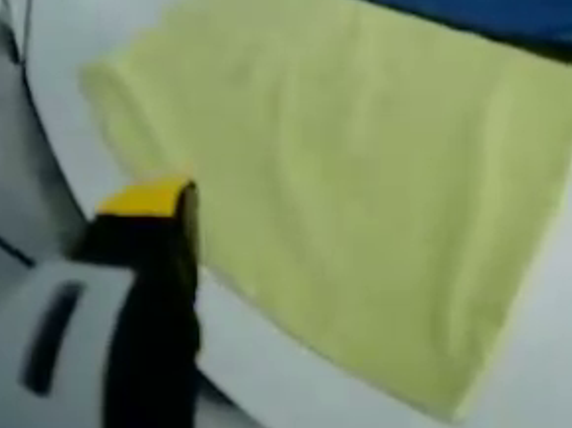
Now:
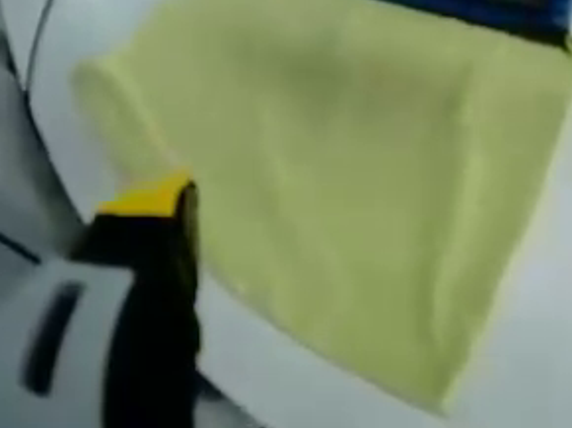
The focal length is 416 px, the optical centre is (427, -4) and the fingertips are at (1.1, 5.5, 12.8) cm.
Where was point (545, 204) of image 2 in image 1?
[559, 217]
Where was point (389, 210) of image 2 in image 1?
[403, 218]
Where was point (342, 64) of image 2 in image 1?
[356, 71]
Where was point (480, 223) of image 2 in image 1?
[495, 235]
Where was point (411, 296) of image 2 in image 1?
[424, 306]
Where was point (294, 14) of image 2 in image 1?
[309, 21]
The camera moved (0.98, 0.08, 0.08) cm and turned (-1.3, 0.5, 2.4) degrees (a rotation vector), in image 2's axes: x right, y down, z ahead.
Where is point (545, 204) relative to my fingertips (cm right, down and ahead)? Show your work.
Match in image 1: (559, 217)
Lens distortion: too large to triangulate
Depth ≈ 18.1 cm
Right of the camera ≈ 5.8 cm
Down from the camera ≈ 10.2 cm
Offset = (right, down, depth) - fingertips = (5.8, 10.2, 18.1) - (1.1, 5.5, 12.8) = (4.7, 4.7, 5.3) cm
If I closed now, would that point be between the fingertips? no
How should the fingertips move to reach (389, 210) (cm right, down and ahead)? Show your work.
Match in image 1: (403, 218)
Lens distortion: too large to triangulate
Depth ≈ 18.8 cm
Right of the camera ≈ -1.9 cm
Down from the camera ≈ 10.7 cm
Offset = (right, down, depth) - fingertips = (-1.9, 10.7, 18.8) - (1.1, 5.5, 12.8) = (-3.0, 5.2, 6.0) cm
If I closed now, would that point be between the fingertips? no
